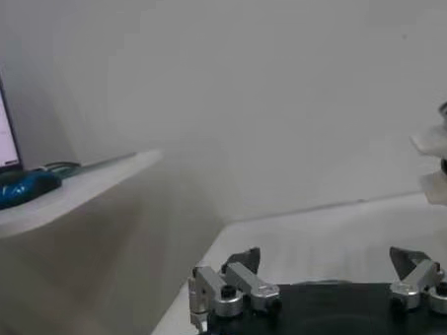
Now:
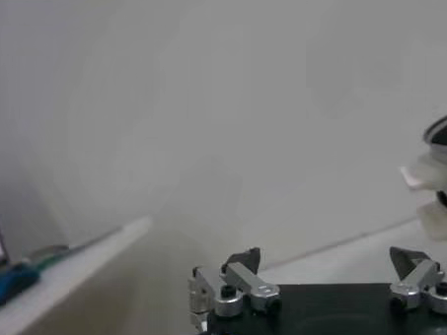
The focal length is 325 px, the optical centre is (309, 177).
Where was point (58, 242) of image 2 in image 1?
[70, 160]
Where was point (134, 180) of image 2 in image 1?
[150, 112]
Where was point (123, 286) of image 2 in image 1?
[126, 211]
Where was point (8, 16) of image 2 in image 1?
out of view
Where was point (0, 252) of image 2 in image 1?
[15, 157]
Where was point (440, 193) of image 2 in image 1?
[444, 164]
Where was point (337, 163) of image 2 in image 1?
[348, 127]
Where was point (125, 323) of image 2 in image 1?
[123, 246]
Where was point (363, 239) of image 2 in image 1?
[359, 204]
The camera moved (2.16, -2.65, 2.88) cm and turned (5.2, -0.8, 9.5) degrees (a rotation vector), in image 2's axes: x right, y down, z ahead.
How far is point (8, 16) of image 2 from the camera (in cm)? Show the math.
In image 1: out of view, so can't triangulate
Depth ≈ 59.5 cm
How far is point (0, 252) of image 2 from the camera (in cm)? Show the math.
In image 1: (15, 157)
Lens distortion: small
With the camera's turn undone = (15, 157) rotated by (-5.2, 0.8, -9.5) degrees = (25, 235)
Shift in x = 25 − 0 = 25 px
Pixels from centre = 25 − 309 = -284 px
Depth = (focal length × move right − pixels from centre × move ahead) / shift = (325 × 2.16 − (-284) × 2.88) / 25 = (702 − (-817.92)) / 25 = 1519.92 / 25 = 60.8 cm
